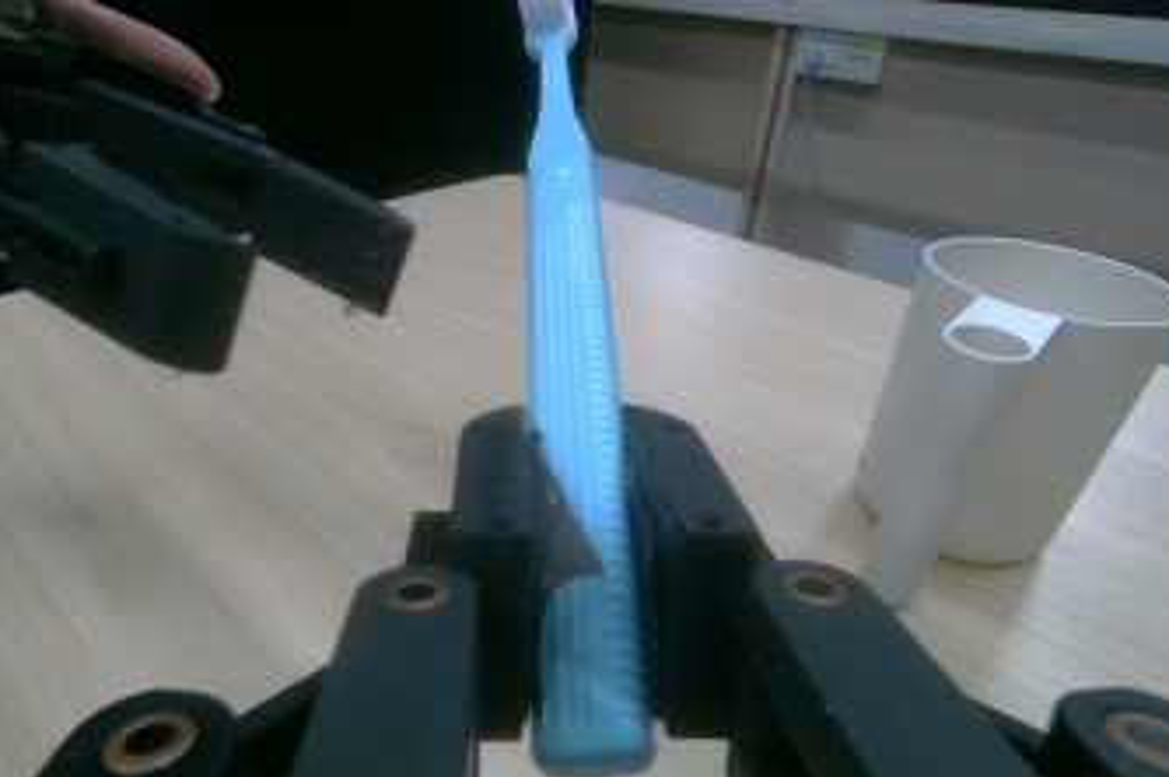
(1) Which is at less depth: the white mug or the toothbrush?
Solution: the toothbrush
(2) Could you tell me how long the white mug is in the real world?
Solution: 11.6 centimeters
(3) Tell me how far it is between the toothbrush @ <593, 733> and the white mug @ <1041, 323>.
Solution: 20.9 centimeters
